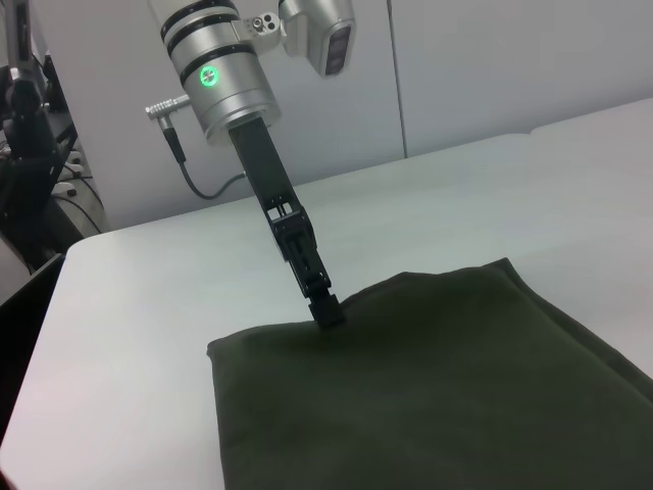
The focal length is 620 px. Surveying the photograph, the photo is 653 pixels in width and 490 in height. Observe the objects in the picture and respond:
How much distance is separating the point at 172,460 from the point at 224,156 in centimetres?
48.1

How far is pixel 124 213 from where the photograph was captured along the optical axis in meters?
0.78

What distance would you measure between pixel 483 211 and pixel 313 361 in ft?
0.92

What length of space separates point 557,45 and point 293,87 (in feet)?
1.18

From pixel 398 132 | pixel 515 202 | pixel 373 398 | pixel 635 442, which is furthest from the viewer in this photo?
pixel 398 132

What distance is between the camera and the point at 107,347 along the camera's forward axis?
1.656ft

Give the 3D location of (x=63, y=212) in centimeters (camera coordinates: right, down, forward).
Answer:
(-63.8, -8.0, 148.2)

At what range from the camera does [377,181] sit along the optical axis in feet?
2.50

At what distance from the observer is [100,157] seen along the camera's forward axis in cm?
74.7

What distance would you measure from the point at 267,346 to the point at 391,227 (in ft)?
0.72

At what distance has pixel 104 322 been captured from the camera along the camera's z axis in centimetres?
54.7

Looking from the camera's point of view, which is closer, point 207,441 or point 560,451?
point 560,451

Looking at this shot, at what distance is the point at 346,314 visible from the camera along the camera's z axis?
46.7 centimetres

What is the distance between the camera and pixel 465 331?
16.72 inches

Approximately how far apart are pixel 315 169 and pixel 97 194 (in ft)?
0.91

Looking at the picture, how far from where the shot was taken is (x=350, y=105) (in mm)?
802

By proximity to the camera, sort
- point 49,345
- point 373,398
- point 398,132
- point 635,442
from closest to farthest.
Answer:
point 635,442 < point 373,398 < point 49,345 < point 398,132

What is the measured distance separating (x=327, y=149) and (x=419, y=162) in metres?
0.12

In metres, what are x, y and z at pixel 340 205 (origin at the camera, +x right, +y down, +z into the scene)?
(0.009, -0.047, 0.706)

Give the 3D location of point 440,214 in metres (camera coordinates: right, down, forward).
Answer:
(0.111, -0.033, 0.636)

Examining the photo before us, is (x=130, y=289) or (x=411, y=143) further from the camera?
(x=411, y=143)

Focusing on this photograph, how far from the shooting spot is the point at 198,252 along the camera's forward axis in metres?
0.65
